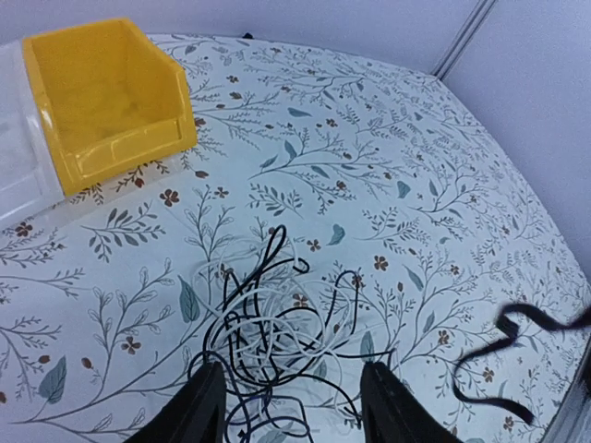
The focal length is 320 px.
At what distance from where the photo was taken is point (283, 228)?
271 millimetres

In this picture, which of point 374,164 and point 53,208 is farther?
point 374,164

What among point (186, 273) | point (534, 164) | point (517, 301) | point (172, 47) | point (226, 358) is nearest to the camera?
point (226, 358)

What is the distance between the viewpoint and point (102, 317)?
0.177m

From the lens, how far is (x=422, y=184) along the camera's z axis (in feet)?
1.276

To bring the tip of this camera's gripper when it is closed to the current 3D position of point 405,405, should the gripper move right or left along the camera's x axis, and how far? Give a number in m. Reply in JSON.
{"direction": "right", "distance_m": 0.027}

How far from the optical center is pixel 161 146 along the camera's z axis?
0.769ft

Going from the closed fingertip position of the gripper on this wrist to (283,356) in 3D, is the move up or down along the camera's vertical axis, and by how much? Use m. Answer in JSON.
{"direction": "down", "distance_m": 0.046}

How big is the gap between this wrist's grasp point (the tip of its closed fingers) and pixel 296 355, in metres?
0.125

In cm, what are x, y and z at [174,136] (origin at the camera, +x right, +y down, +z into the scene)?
(-9.7, -6.7, 24.1)

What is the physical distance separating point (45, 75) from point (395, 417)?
1.239ft

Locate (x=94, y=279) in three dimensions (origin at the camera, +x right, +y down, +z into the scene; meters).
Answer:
(-0.139, 0.043, 0.188)

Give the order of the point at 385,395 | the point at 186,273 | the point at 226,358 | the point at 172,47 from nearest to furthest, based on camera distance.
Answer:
the point at 385,395
the point at 226,358
the point at 186,273
the point at 172,47

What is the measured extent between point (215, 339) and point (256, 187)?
142 mm

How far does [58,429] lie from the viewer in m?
0.124

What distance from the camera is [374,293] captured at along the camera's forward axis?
263 mm

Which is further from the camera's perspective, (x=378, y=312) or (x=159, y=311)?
(x=378, y=312)

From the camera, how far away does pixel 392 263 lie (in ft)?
0.956

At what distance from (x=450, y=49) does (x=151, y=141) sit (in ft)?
2.700

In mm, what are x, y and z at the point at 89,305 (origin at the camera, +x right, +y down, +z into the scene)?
(-138, 60, 177)

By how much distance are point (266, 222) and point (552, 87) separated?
2.386ft

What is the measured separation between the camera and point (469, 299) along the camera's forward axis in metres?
0.299

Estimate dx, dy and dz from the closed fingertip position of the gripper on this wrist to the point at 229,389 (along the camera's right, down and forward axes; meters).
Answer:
(-0.041, 0.060, 0.087)

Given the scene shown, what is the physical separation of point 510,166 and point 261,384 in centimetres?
66.7

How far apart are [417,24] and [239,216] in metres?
0.661

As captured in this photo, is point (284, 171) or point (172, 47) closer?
point (284, 171)

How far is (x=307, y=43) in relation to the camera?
0.564 m
